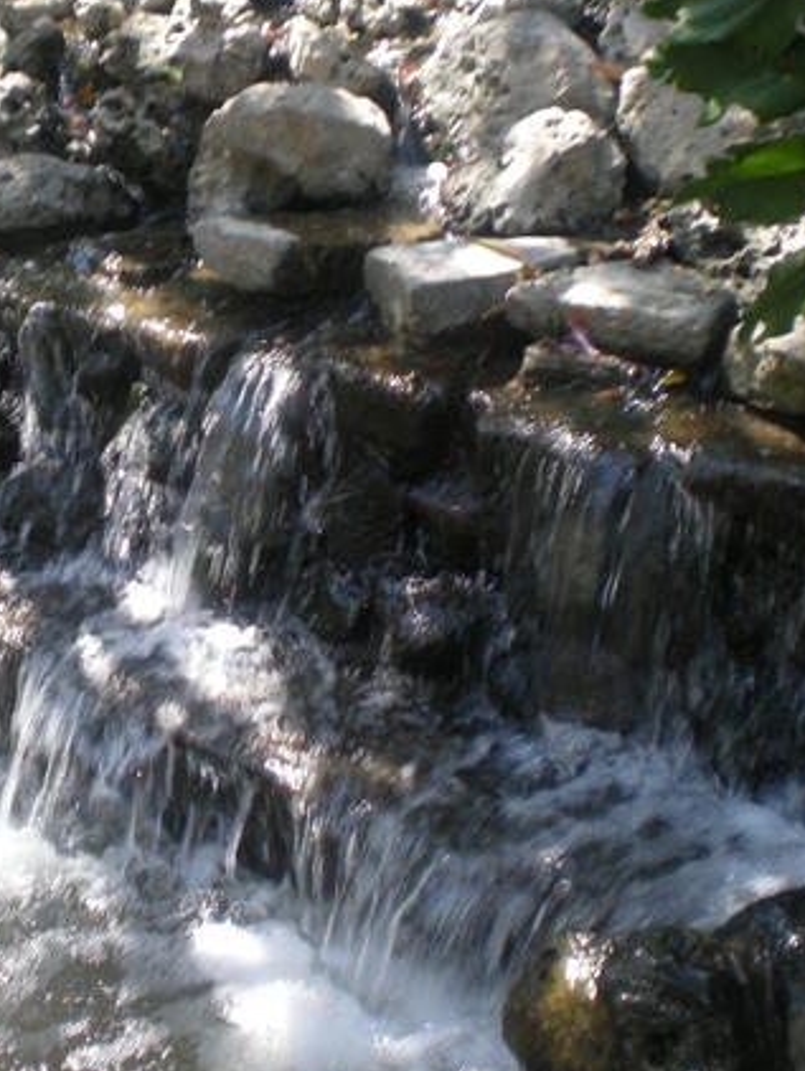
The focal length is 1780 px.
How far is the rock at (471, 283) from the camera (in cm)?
345.0
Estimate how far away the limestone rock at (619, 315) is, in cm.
325.0
